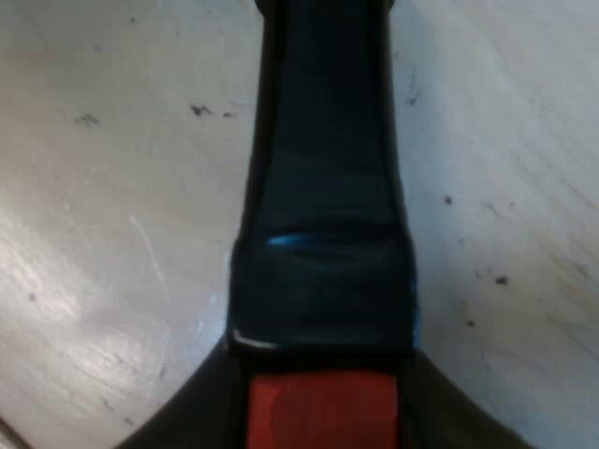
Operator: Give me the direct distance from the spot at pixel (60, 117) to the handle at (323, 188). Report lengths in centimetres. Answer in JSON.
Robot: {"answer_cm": 7.9}
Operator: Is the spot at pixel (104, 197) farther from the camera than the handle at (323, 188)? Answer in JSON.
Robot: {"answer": true}
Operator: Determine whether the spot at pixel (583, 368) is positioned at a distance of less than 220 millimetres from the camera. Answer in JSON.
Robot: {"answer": true}
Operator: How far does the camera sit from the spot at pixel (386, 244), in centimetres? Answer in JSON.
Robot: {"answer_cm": 8.6}
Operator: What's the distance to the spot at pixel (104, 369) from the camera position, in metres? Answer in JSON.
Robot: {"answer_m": 0.126}
